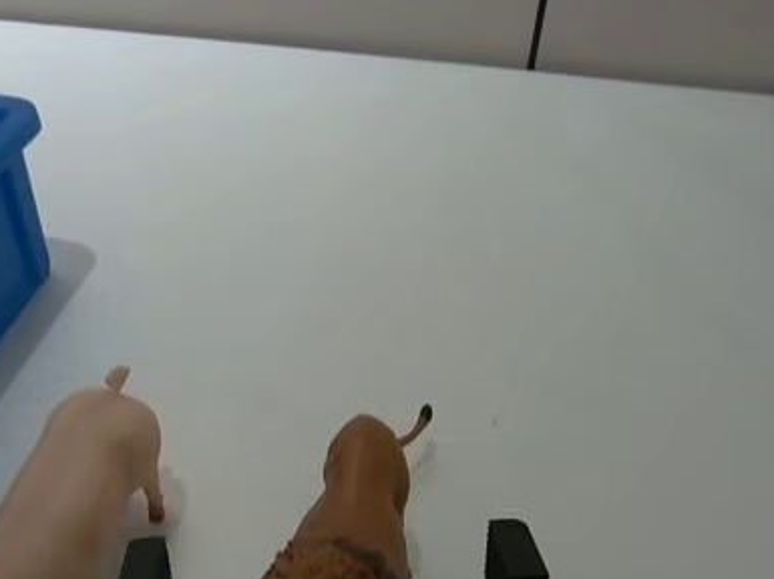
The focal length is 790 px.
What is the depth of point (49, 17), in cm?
52.8
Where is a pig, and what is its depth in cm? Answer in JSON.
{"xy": [59, 541], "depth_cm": 18.8}
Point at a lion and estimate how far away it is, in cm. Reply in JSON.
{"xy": [348, 541], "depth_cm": 16.5}
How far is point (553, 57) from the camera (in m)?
0.47
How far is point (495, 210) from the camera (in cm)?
36.3
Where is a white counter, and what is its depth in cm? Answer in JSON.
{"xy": [670, 268], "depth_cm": 32.9}
